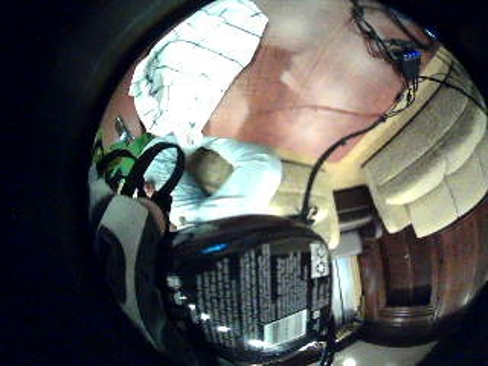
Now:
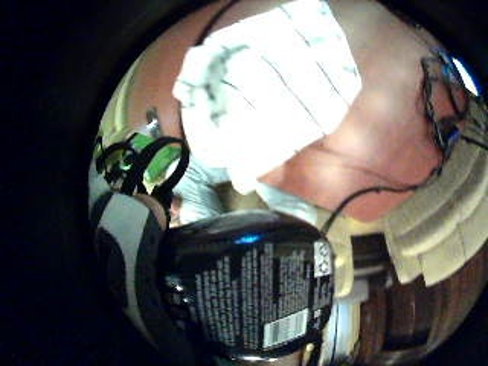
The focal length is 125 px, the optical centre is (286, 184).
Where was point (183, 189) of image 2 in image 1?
[154, 172]
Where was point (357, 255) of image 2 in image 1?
[343, 209]
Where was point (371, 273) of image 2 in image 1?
[360, 225]
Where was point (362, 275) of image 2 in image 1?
[351, 228]
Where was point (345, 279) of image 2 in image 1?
[332, 231]
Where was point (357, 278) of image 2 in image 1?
[346, 231]
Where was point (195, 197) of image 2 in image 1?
[165, 176]
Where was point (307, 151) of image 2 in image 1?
[231, 91]
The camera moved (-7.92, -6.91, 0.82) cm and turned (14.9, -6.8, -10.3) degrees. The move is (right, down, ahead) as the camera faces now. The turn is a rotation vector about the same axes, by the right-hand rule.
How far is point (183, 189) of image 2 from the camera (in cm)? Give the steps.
Match in image 1: (154, 172)
Lens distortion: too large to triangulate
Depth by eye ~ 36.2 cm
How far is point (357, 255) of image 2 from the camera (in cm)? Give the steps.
Match in image 1: (343, 209)
Lens distortion: too large to triangulate
Depth by eye ~ 99.3 cm
